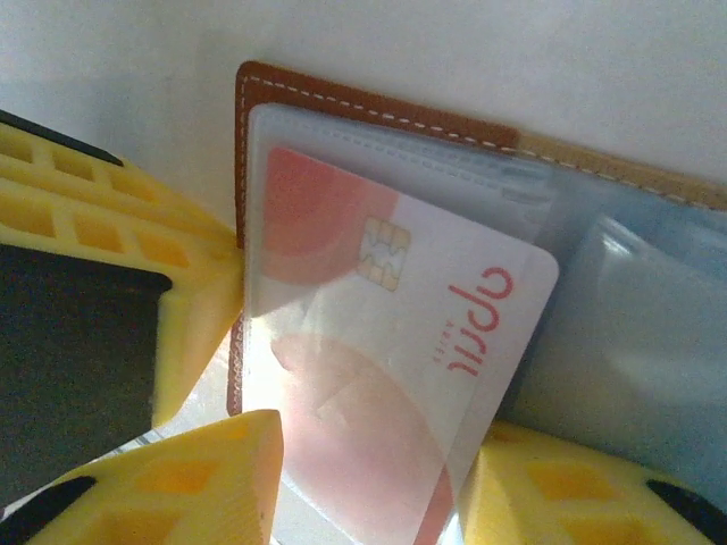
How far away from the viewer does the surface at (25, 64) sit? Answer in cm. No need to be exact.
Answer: 14 centimetres.
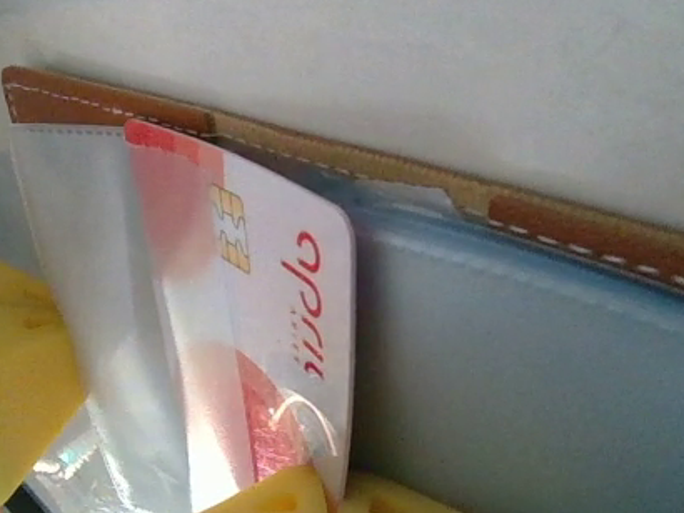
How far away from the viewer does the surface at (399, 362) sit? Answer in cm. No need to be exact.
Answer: 8 centimetres.
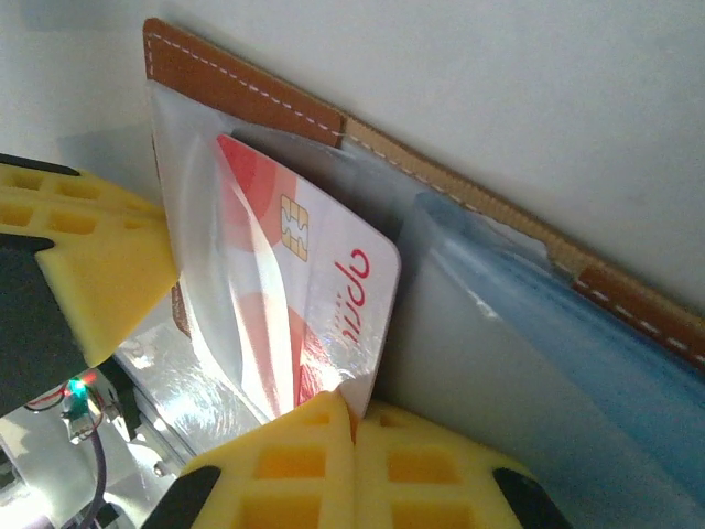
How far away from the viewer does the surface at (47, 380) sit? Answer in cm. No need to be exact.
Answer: 11 centimetres.
